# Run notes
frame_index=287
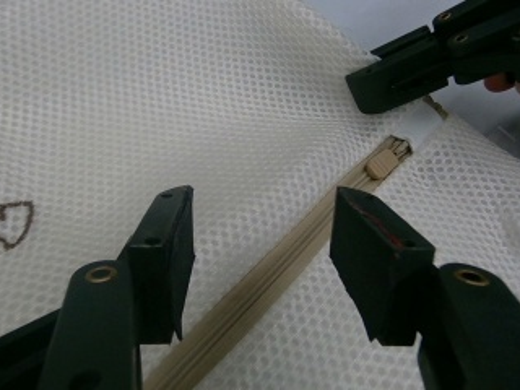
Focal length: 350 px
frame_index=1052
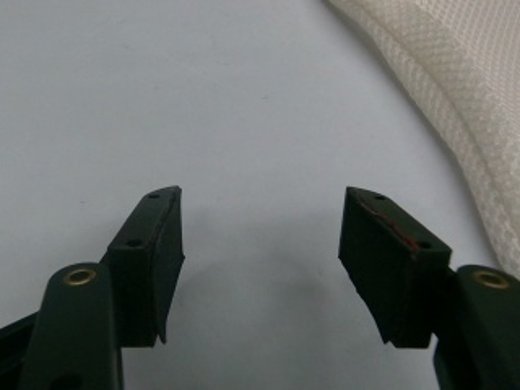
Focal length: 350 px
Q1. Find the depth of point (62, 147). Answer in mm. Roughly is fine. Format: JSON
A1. {"value_mm": 140}

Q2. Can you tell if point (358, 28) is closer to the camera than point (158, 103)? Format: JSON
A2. {"value": false}

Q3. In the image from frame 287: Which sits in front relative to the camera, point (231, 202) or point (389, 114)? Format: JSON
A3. {"value": "point (231, 202)"}

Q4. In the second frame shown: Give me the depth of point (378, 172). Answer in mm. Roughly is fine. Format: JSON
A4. {"value_mm": 153}

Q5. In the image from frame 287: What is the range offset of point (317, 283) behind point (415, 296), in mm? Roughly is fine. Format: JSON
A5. {"value_mm": 62}

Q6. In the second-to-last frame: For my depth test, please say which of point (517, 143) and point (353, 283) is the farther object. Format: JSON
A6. {"value": "point (517, 143)"}

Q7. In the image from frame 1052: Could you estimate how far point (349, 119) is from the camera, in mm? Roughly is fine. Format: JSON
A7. {"value_mm": 170}

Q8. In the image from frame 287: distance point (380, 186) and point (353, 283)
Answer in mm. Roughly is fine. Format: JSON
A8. {"value_mm": 102}

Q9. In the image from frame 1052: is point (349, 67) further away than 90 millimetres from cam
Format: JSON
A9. {"value": true}

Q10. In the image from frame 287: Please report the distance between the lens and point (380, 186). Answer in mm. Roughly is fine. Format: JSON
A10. {"value_mm": 182}

